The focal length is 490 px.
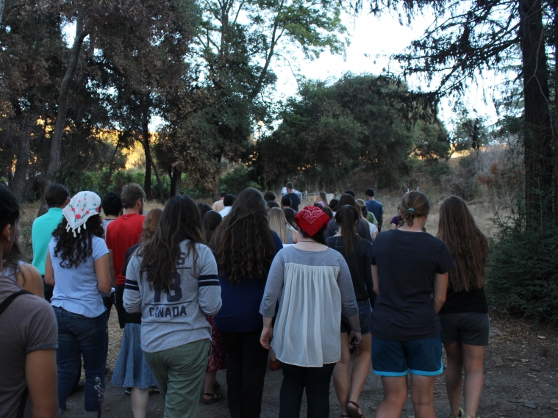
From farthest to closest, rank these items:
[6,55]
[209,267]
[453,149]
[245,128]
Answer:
[453,149]
[245,128]
[6,55]
[209,267]

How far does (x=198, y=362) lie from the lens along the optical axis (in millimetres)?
3087

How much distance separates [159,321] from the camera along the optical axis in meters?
3.07

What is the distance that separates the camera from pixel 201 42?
1141 inches

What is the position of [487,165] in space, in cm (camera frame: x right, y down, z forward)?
(1352, -283, 3299)

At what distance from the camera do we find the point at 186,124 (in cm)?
2484

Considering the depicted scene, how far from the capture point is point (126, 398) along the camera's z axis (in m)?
4.63

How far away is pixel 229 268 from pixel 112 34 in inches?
528

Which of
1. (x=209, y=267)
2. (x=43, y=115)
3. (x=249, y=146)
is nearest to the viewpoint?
(x=209, y=267)

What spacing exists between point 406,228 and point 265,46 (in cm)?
3001

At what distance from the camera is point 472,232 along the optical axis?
3844 millimetres

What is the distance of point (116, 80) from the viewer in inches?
889

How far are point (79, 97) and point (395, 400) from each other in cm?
2180

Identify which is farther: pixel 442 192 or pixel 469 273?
pixel 442 192

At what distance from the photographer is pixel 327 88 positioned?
107ft

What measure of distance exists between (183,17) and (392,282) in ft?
50.6

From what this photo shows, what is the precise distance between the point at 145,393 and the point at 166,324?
1037mm

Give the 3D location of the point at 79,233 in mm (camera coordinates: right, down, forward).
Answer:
(-1436, 180, 3447)

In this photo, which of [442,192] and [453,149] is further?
[453,149]

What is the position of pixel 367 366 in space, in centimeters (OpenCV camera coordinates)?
(77, 138, 438)

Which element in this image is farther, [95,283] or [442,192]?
[442,192]

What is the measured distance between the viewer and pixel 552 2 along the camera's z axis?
6813 millimetres

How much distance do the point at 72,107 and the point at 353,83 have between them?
1827cm
